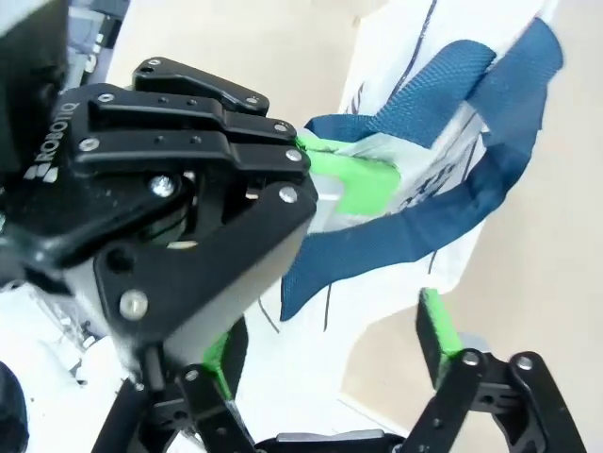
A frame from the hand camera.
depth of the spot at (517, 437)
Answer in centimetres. 8.0 centimetres.
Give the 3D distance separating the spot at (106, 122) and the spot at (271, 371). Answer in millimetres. 415 millimetres.
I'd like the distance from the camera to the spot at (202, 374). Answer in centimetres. 9.0 centimetres.
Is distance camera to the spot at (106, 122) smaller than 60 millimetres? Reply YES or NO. NO.
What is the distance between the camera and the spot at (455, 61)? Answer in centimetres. 9.4 centimetres.
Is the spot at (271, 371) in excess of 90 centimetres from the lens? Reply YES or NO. NO.
